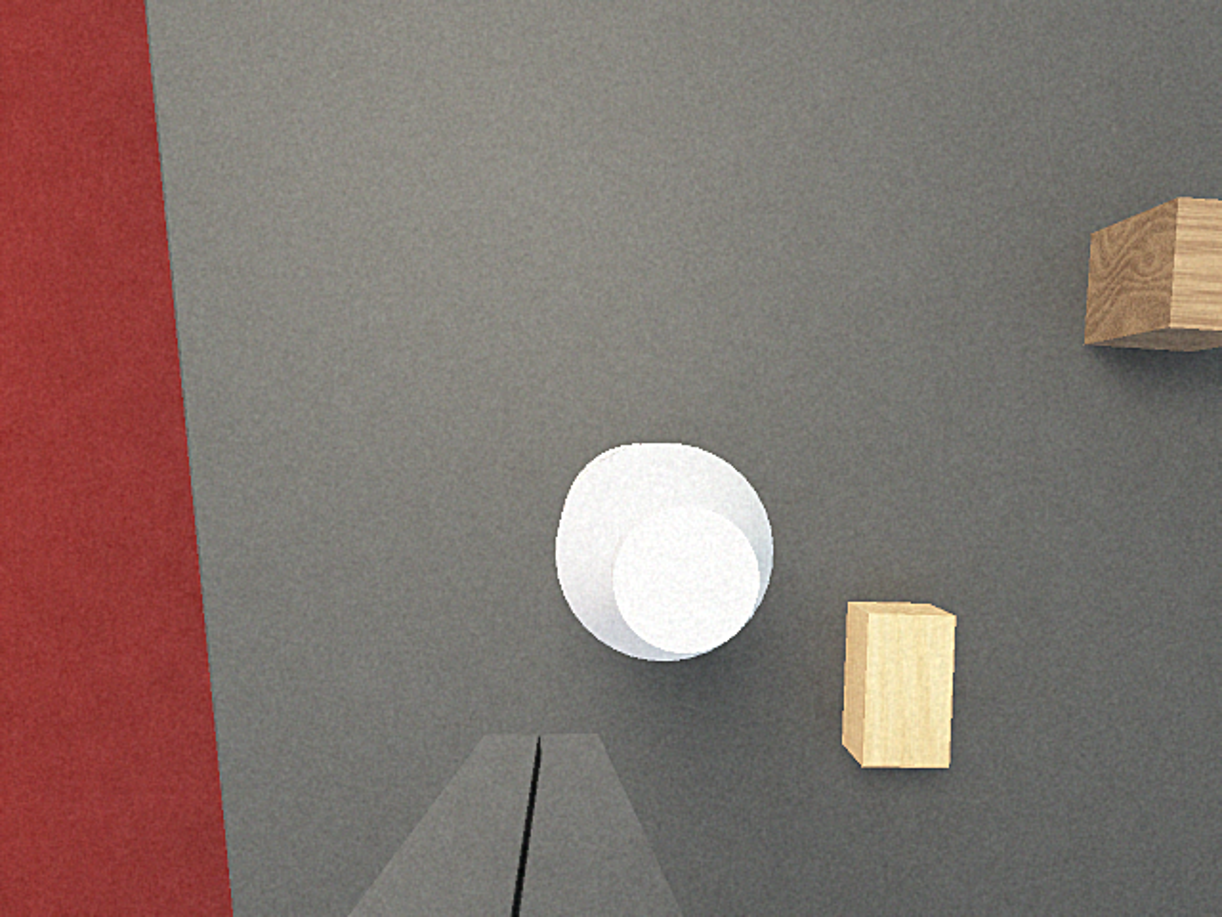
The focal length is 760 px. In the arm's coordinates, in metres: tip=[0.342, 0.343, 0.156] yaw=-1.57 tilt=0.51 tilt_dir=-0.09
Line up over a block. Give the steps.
Block: pixel (898, 684)
Spot straight below the gripper: (569, 558)
Gap right in the image ≈ 0.116 m
Gap up in the image ≈ -0.043 m
Image right, in the arm's axes = (cos(yaw), sin(yaw)) = (cos(-1.57), sin(-1.57)) = (0.001, -1.000)
Image up, in the arm's axes = (-sin(yaw), cos(yaw)) = (1.000, 0.001)
Move = gap right · image right + gap up · image up = 0.116 · (0.001, -1.000) + (-0.043) · (1.000, 0.001) = (-0.043, -0.116) m
New position = tip + move = (0.342, 0.343) + (-0.043, -0.116) = (0.299, 0.227) m
Length of the move = √((-0.043)² + (-0.116)²) = 0.124 m
Lined up before the move (within 0.02 m)? 0.124 ≥ 0.02, so no
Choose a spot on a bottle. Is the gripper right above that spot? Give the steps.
Bottle: pixel (665, 553)
Spot straight below the gripper: (569, 558)
Gap right in the image ≈ 0.022 m
Gap up in the image ≈ 0.020 m
Image right, in the arm's axes = (cos(yaw), sin(yaw)) = (cos(-1.57), sin(-1.57)) = (0.001, -1.000)
Image up, in the arm's axes = (-sin(yaw), cos(yaw)) = (1.000, 0.001)
Move = gap right · image right + gap up · image up = 0.022 · (0.001, -1.000) + 0.020 · (1.000, 0.001) = (0.020, -0.022) m
New position = tip + move = (0.342, 0.343) + (0.020, -0.022) = (0.362, 0.321) m
Length of the move = √(0.020² + (-0.022)²) = 0.030 m
Lined up (within 0.02 m)? 0.030 ≥ 0.02, so no
